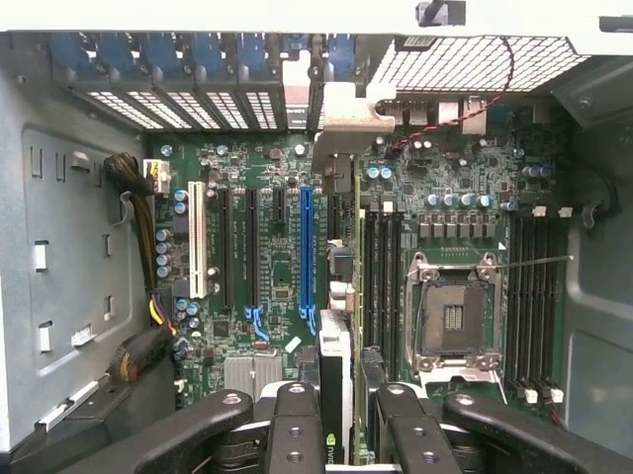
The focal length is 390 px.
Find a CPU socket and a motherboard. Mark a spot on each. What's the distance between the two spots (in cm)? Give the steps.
CPU socket: pixel (453, 315), depth: about 30.5 cm
Motherboard: pixel (266, 257), depth: about 29.9 cm
Gap across the image: about 15.3 cm
Depth gap = 30.5 - 29.9 = 0.6 cm
Straight-line distance = sqrt(gap across the image^2 + depth gap^2) = sqrt(15.3^2 + 0.6^2) = 15.3 cm
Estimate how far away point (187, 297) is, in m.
0.296
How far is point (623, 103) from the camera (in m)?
0.216
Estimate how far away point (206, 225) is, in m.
0.294
